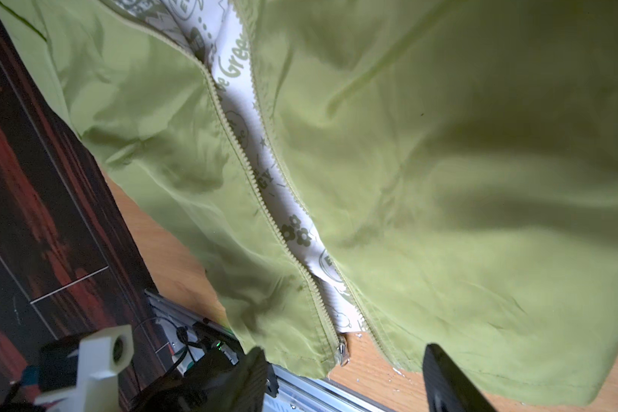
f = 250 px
Suppose a hand presses on the camera-view left side of the zipper teeth at column 131, row 23 and shoves it sideways; will the zipper teeth at column 131, row 23 go away from the gripper or toward the gripper? Toward the gripper
Ranking the objects by how close they appear to the image's bottom edge, closest first, does the zipper teeth at column 131, row 23 rank above the pale zipper slider at column 343, row 355? No
Looking at this photo's reflection in a mirror, which side of the picture is the zipper teeth at column 131, row 23 on, right or left? Right
